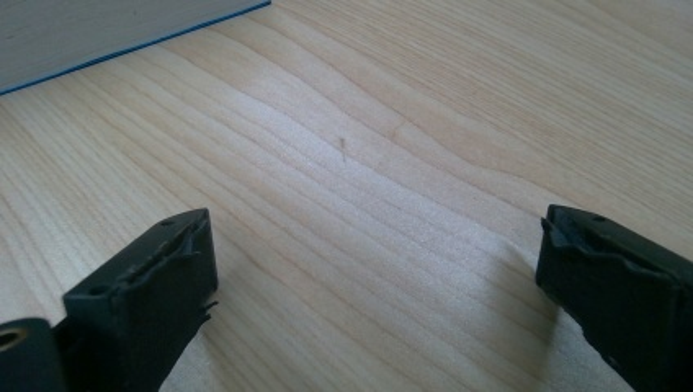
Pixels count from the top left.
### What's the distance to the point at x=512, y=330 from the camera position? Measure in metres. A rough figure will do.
It's 0.09 metres away.

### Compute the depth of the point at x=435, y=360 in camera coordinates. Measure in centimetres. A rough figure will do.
The camera is 9 centimetres from the point at x=435, y=360.

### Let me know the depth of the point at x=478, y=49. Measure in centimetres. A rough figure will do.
I'd estimate 14 centimetres.

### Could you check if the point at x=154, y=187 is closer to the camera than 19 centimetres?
Yes.

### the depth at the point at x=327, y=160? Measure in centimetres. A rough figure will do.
It's roughly 12 centimetres from the lens.

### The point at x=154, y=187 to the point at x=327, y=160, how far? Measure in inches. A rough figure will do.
2 inches or so.

